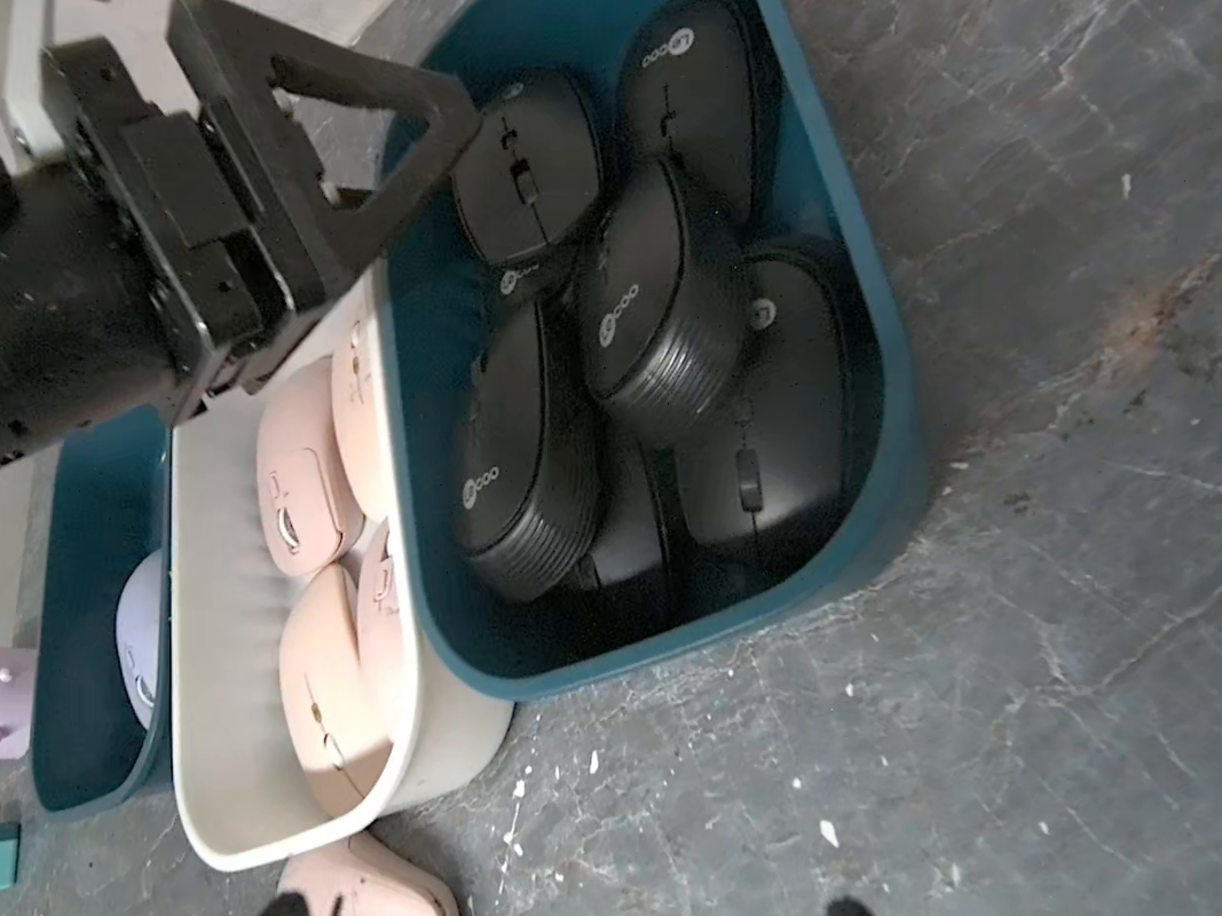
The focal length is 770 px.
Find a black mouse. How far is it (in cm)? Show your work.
Position in the image: (703, 88)
Endpoints: (619, 94), (779, 115)
Apparent size = √((779 − 619)² + (115 − 94)²) = 161 px
Physical size ≈ 5.7 cm
Distance = focal length × physical size / apparent size = 770 × 5.7 / 161 = 27.3 cm
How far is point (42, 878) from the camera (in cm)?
55.7
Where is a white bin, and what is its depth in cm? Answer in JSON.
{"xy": [253, 819], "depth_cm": 33.1}
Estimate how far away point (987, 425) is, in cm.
21.4
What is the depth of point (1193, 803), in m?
0.174
